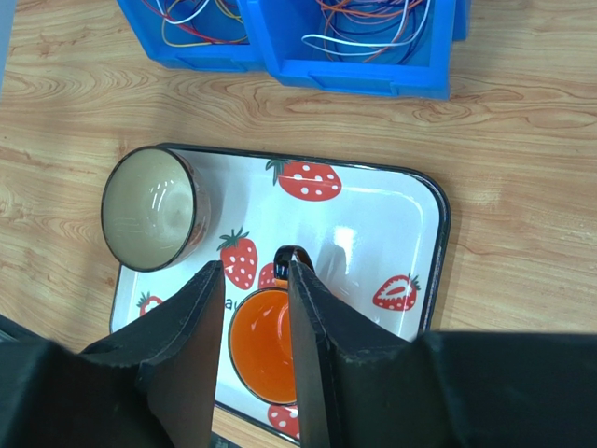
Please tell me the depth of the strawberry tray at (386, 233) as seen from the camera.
Approx. 36.4 centimetres
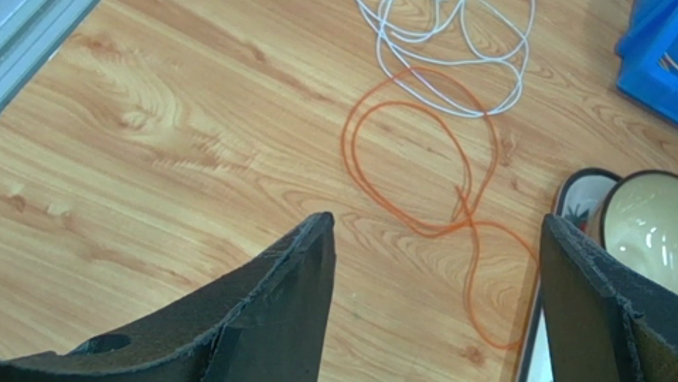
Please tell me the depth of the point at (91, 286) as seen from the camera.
Approx. 39.2 centimetres
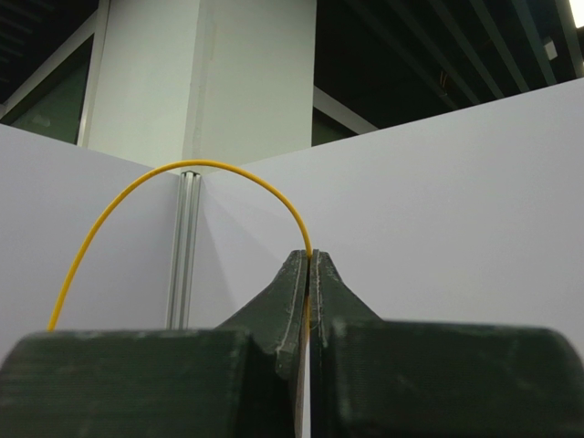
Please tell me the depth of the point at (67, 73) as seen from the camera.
Approx. 248.2 centimetres
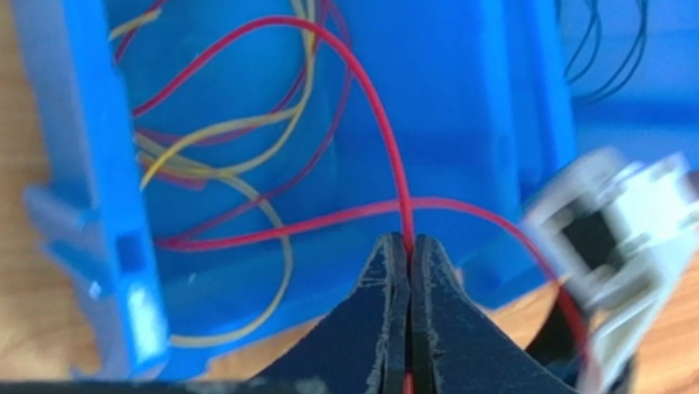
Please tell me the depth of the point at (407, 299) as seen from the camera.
Approx. 10.7 centimetres
